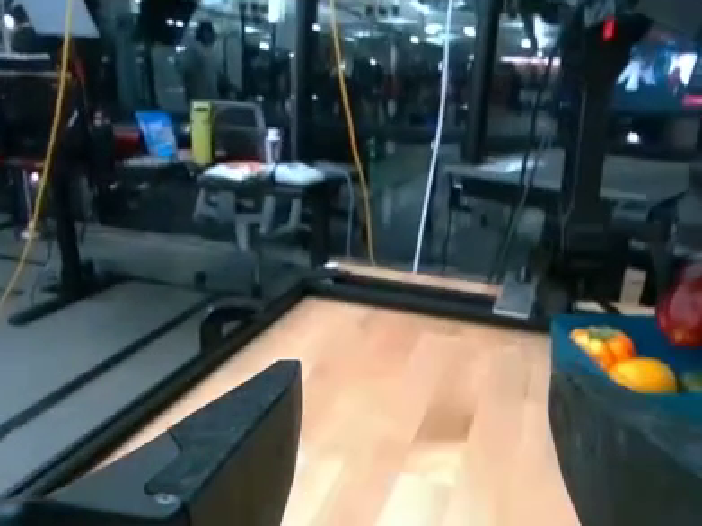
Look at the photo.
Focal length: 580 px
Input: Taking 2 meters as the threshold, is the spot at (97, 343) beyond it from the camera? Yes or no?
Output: yes
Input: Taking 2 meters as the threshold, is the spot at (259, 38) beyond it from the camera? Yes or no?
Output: yes
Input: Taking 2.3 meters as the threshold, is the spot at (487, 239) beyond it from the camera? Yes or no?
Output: no
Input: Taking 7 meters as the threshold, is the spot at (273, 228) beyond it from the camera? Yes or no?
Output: no
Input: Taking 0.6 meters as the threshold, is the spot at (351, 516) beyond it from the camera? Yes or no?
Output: no
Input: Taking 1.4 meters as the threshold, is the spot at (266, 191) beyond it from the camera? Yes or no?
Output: yes
